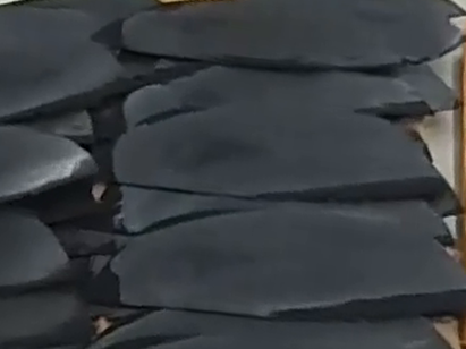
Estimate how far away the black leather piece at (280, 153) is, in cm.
36.9
